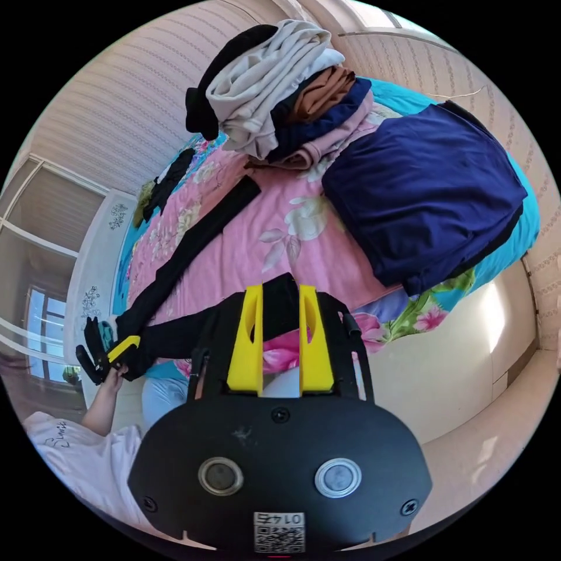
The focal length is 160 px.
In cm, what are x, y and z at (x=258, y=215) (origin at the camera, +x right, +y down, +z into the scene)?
(-4.1, -14.3, 31.2)

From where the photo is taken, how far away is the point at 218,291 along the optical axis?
324mm

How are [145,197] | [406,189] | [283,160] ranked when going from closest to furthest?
[406,189]
[283,160]
[145,197]

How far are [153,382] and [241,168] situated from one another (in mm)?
836

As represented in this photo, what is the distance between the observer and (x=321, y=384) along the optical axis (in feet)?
0.191

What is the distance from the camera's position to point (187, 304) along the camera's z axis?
37.5cm

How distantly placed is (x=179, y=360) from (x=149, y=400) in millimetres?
304

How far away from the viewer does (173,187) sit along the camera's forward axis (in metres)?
0.715

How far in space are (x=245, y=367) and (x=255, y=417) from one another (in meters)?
0.025

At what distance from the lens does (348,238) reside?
8.39 inches

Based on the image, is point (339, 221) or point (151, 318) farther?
point (151, 318)

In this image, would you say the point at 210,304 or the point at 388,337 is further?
the point at 210,304

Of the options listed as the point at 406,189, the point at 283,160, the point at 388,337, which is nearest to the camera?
the point at 406,189

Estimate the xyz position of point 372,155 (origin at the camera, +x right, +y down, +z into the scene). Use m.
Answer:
(0.126, -0.176, 0.155)

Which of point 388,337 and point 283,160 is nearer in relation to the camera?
point 388,337

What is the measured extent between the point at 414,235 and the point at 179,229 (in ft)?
2.160

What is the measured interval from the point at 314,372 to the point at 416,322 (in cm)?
25.3

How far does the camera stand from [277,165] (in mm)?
318

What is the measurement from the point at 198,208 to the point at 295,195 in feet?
1.204

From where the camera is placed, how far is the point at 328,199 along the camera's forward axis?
0.240 metres

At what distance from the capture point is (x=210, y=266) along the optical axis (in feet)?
1.156

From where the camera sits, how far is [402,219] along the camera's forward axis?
14.4cm

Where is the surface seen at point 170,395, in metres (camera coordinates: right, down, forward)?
(-0.406, 0.411, 0.456)
